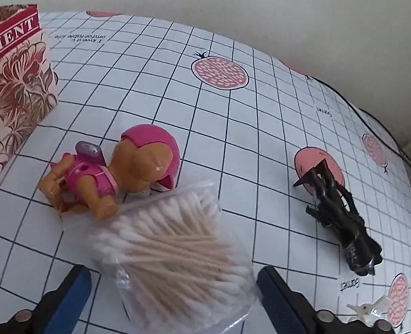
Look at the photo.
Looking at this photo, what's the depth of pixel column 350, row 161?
23.9 centimeters
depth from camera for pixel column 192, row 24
33.6 centimeters
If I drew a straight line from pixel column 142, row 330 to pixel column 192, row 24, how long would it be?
40.1 centimeters
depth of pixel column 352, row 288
15.2 centimeters
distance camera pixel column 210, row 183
15.0 centimeters
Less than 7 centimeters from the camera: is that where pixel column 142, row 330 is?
no
